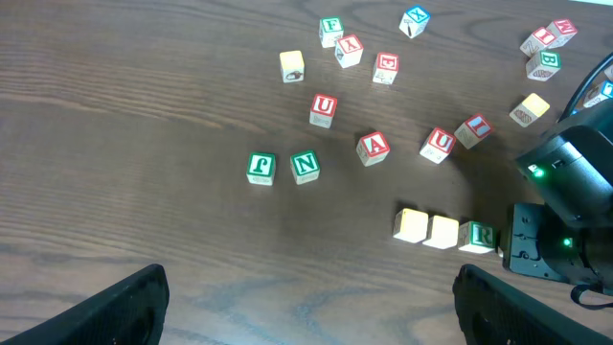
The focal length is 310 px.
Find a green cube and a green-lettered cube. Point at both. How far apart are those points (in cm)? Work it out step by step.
Green cube: at (475, 234), depth ~ 35.5 cm
Green-lettered cube: at (262, 162), depth ~ 37.5 cm
Offset in the image plane ~ 26.0 cm
Depth offset = 37.5 - 35.5 = 2.0 cm
Straight-line distance = sqrt(offset in the image plane**2 + depth offset**2) = sqrt(26.0**2 + 2.0**2) = 26.1 cm
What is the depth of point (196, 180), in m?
0.39
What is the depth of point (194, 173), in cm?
39.7
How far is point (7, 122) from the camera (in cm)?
41.1
